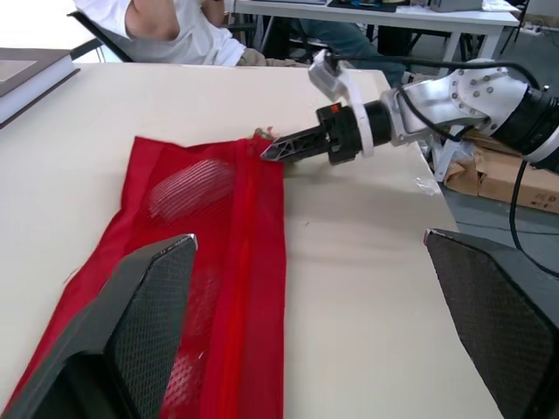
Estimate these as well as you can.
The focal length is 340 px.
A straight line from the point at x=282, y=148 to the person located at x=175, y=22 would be 0.805 m long.
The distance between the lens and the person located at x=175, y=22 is 0.951 m.
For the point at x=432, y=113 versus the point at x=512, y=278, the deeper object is the point at x=432, y=113.
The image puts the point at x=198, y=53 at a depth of 1.079 m.
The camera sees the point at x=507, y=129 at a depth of 0.318 m.
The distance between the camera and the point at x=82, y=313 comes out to 0.063 m.
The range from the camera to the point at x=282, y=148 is 0.371 m.
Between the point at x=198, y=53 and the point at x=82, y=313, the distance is 1.167 m.
